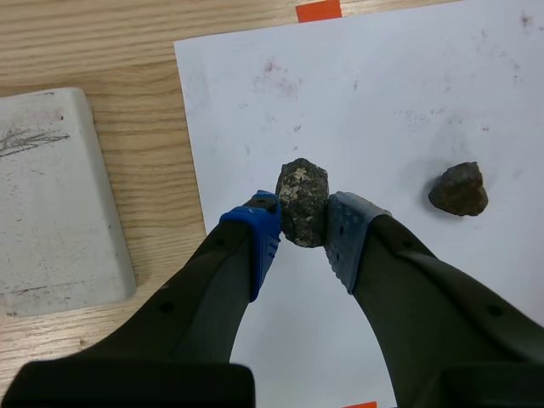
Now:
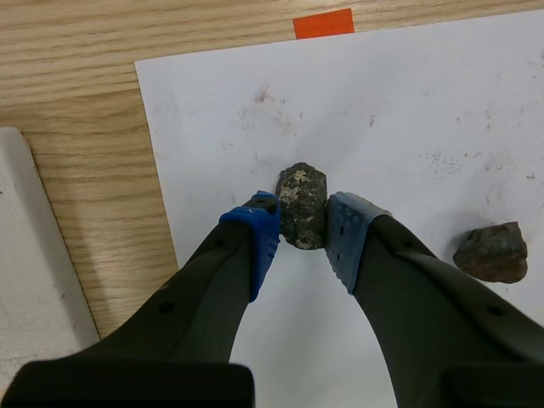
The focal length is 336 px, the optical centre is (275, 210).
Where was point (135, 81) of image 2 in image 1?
[174, 54]
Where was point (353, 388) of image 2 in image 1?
[351, 319]
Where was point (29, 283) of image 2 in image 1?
[83, 214]
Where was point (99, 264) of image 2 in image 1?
[138, 206]
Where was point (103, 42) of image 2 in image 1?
[152, 24]
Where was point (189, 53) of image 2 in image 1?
[217, 33]
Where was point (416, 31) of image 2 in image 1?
[388, 15]
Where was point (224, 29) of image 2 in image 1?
[244, 14]
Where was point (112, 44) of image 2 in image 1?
[159, 26]
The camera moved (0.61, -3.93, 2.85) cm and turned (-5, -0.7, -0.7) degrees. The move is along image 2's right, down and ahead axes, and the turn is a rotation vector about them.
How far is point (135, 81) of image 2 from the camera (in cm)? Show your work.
Same point in image 1: (174, 54)
Lens distortion: small
Corrected for the turn = (174, 54) rotated by (5, 0.7, 0.7) degrees = (176, 16)
Parallax in y = 16 - 81 = -65 px
Pixels from centre = 16 - 210 = -194 px
Depth = (focal length * move down - pixels from centre * move ahead) / parallax = (336 * (-3.93) - (-194) * 2.85) / (-65) = (-1320.48 - (-552.9)) / (-65) = -767.58 / (-65) = 11.8 cm
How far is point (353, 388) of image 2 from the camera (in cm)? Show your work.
Same point in image 1: (351, 319)
Lens distortion: small
Corrected for the turn = (351, 319) rotated by (5, 0.7, 0.7) degrees = (352, 289)
Parallax in y = 289 - 388 = -99 px
Pixels from centre = 289 - 210 = 79 px
Depth = (focal length * move down - pixels from centre * move ahead) / parallax = (336 * (-3.93) - 79 * 2.85) / (-99) = (-1320.48 - 225.15) / (-99) = -1545.63 / (-99) = 15.6 cm
